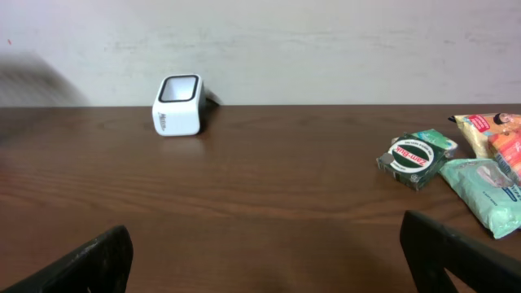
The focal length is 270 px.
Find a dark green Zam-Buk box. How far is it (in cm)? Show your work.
Location: (413, 161)
Endpoints: (398, 180), (424, 140)
Size in the image = sqrt((424 - 398)^2 + (180 - 140)^2) = 48 px
True size: about 6.8 cm
Depth = focal length * true size / size in the image = 270 * 6.8 / 48 = 38.2 cm
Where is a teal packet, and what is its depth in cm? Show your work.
Location: (487, 190)
Endpoints: (468, 206), (505, 176)
Size in the image = sqrt((505 - 468)^2 + (206 - 176)^2) = 48 px
True size: about 5.7 cm
Depth = focal length * true size / size in the image = 270 * 5.7 / 48 = 32.1 cm
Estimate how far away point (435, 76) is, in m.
0.52
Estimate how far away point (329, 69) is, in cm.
53.9
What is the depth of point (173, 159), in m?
0.44
